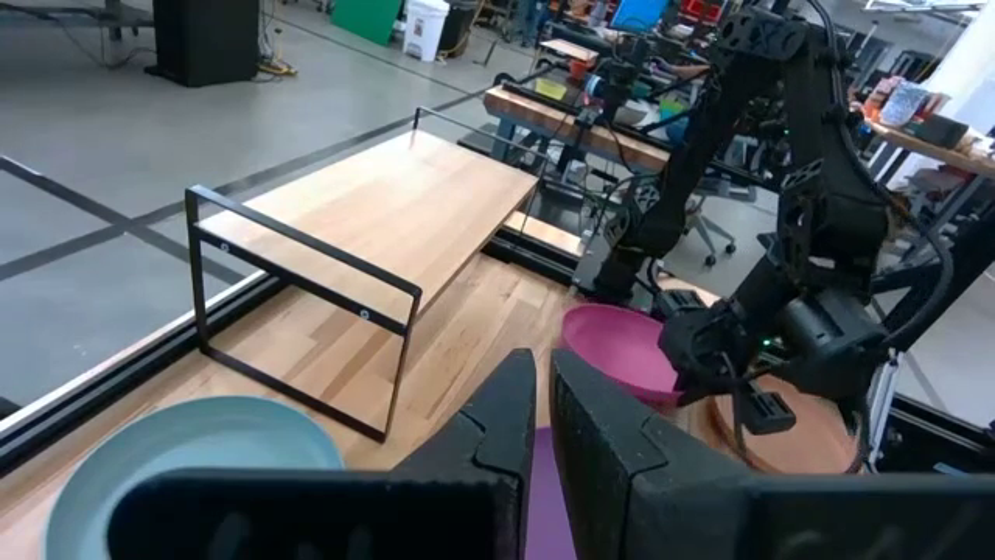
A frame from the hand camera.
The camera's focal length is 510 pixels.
Q: what depth is the plate at pixel (x=251, y=433) at
(Unit: inches) No need to be exact.
A: Somewhere near 17in.
Q: how far should the hand go to the side and up or down to be in front of the plate at pixel (x=251, y=433)
(Unit: inches) No need to be exact.
A: Just 9in left and 8in down.
